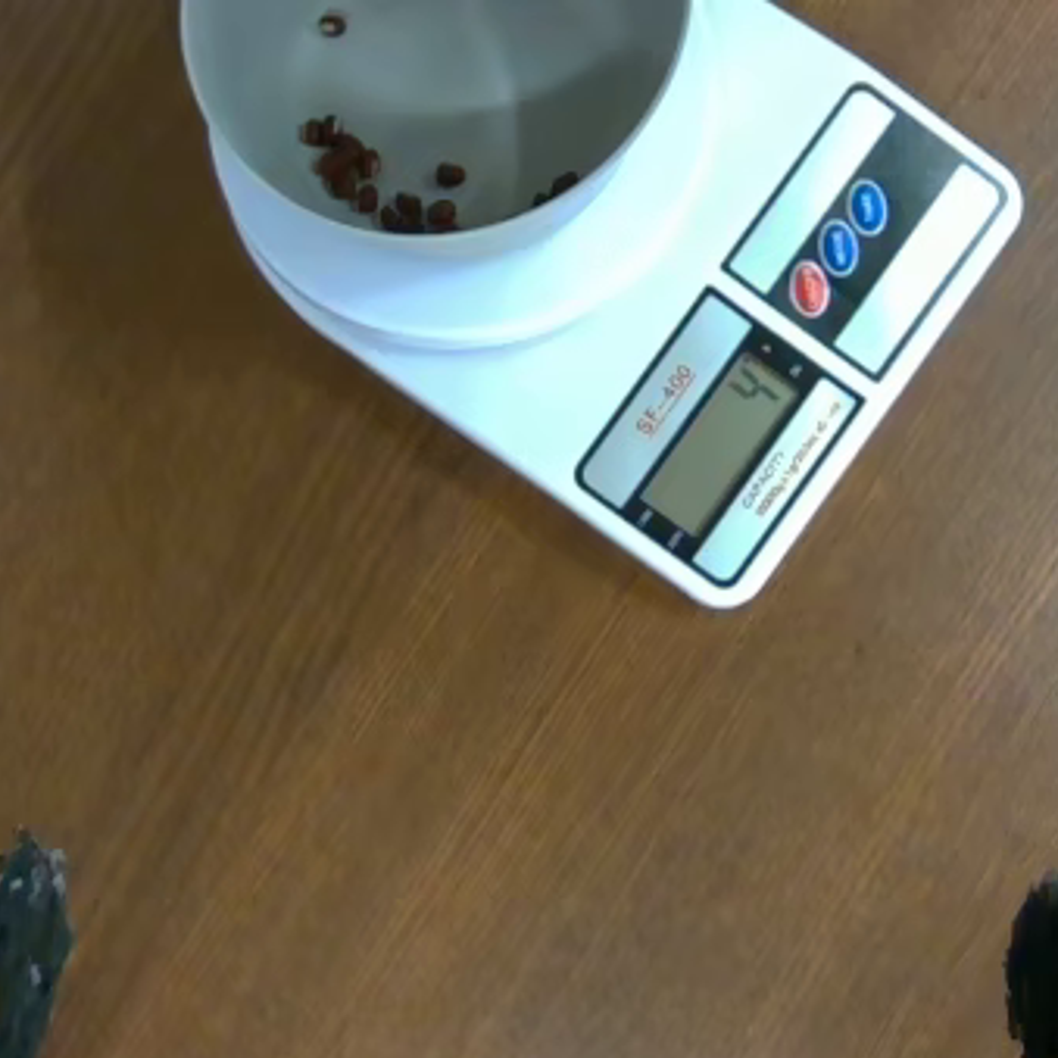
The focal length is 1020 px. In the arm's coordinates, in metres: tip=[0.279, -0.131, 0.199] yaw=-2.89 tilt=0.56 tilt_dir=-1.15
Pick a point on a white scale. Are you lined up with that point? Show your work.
White scale: pixel (666, 357)
Where the gripper would land: (624, 744)
Error right in the image ≈ 0.013 m
Error up in the image ≈ 0.110 m
Image right, in the arm's axes = (cos(yaw), sin(yaw)) = (cos(-2.89), sin(-2.89)) = (-0.969, -0.249)
Image up, in the arm's axes = (-sin(yaw), cos(yaw)) = (0.249, -0.969)
Move = error right × image right + error up × image up = 0.013 × (-0.969, -0.249) + 0.110 × (0.249, -0.969) = (0.015, -0.110) m
Goal = tip + move = (0.279, -0.131) + (0.015, -0.110) = (0.294, -0.241) m
Length of the move = √(0.015² + (-0.110)²) = 0.111 m
Lined up (within 0.02 m)? 0.111 ≥ 0.02, so no
